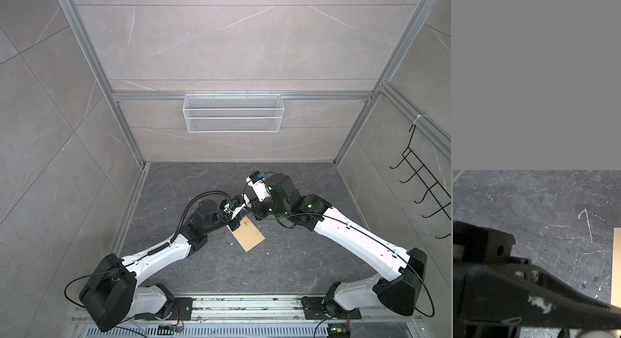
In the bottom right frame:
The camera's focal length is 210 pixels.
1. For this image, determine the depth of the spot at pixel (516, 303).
It's 9.9 centimeters away.
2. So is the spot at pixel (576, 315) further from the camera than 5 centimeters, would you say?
yes
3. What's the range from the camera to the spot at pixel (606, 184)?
Around 38.7 centimeters.
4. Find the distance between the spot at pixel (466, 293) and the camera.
Depth: 10.1 centimeters.
